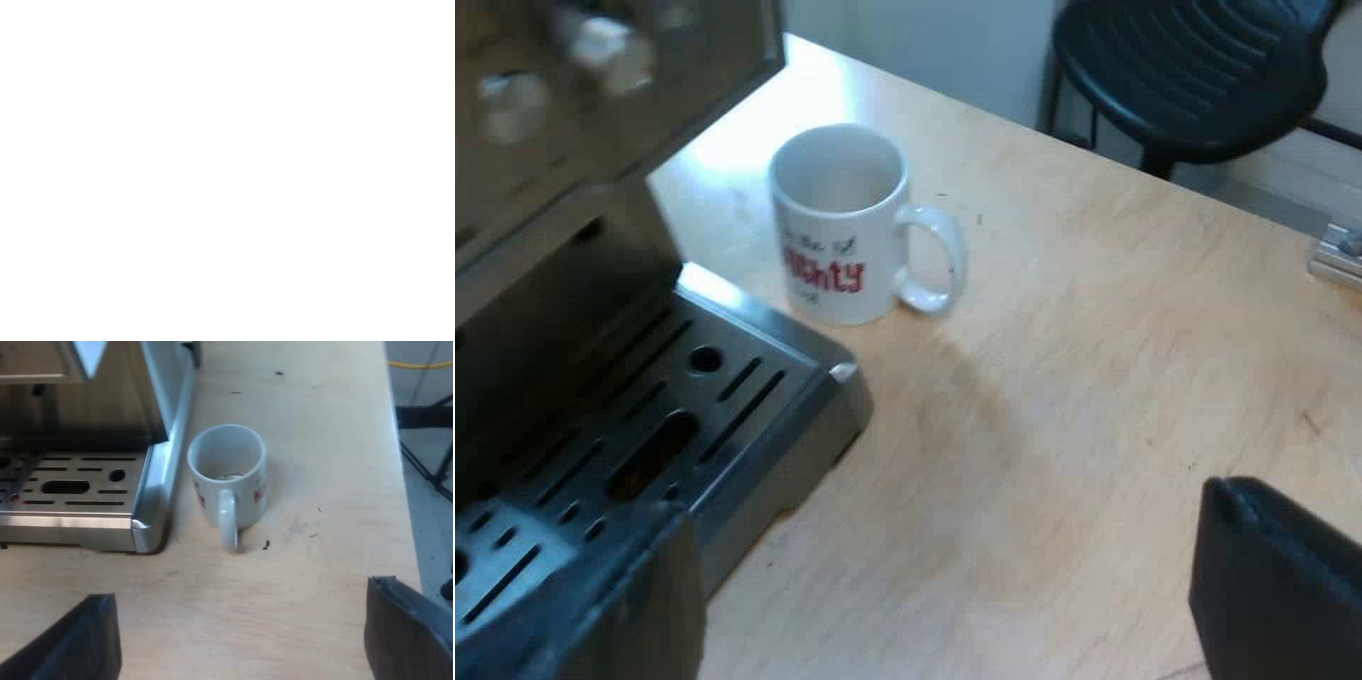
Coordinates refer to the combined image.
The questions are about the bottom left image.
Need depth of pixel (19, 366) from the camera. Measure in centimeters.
Roughly 31.6cm.
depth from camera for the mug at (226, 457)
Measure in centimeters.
Roughly 51.0cm.
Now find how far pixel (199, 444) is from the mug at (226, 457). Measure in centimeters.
Roughly 5.1cm.
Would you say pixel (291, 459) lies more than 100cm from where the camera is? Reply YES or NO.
NO.
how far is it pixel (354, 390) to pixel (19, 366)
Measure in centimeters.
Roughly 45.7cm.
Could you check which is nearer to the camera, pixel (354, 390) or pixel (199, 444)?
Pixel (199, 444).
